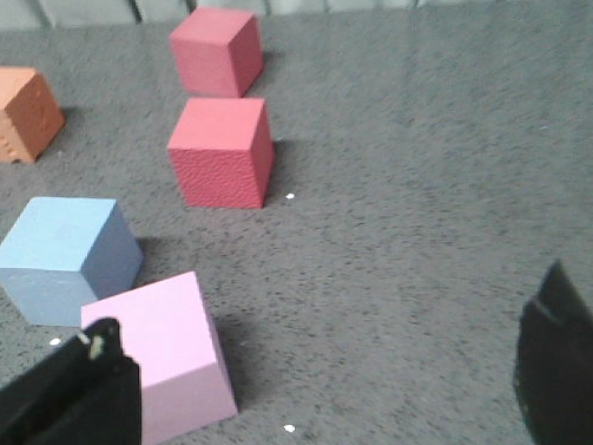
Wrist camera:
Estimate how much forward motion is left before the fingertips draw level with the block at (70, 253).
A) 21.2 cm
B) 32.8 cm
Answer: A) 21.2 cm
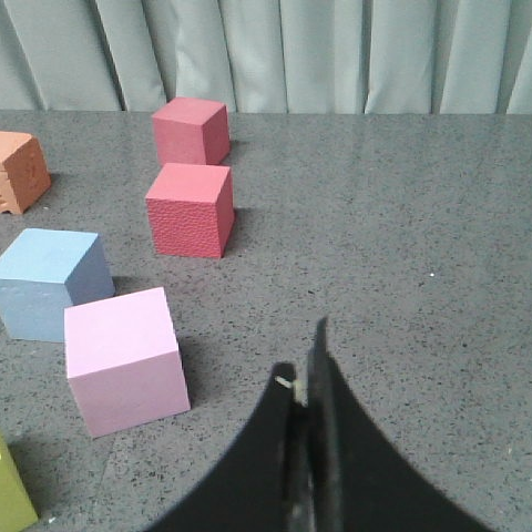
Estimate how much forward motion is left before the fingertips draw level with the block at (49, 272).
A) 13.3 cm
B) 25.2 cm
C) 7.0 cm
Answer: B) 25.2 cm
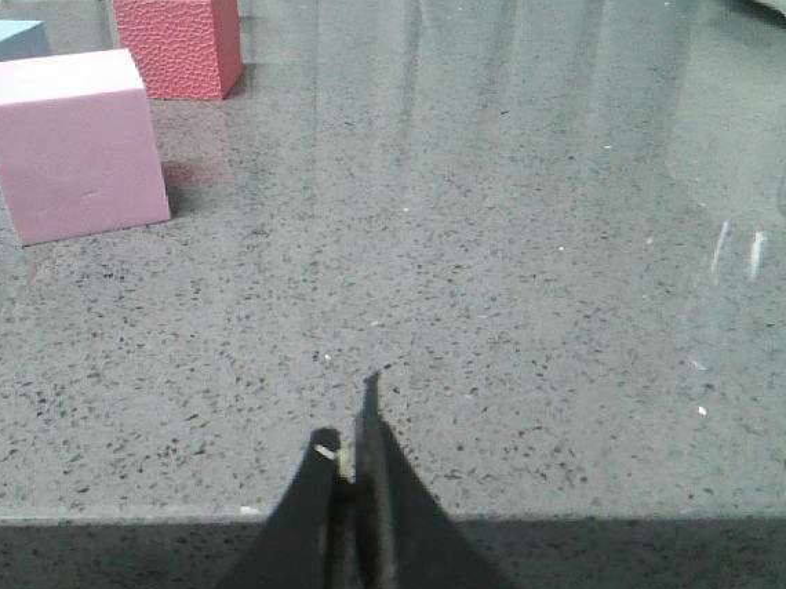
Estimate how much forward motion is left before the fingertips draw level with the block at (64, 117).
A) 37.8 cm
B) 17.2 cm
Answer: B) 17.2 cm
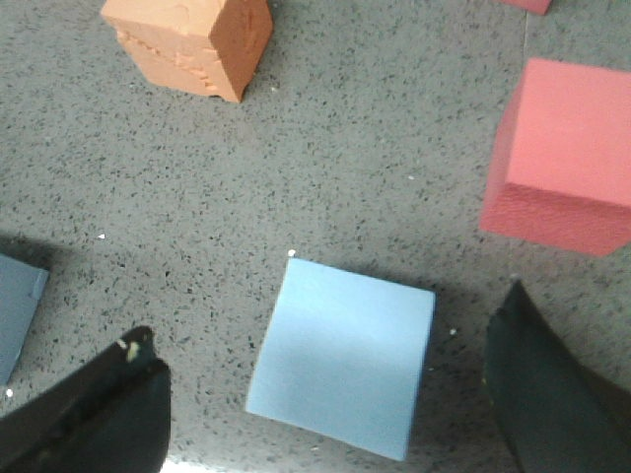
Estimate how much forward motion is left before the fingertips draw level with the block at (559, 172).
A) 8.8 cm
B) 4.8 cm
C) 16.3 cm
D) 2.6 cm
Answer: A) 8.8 cm
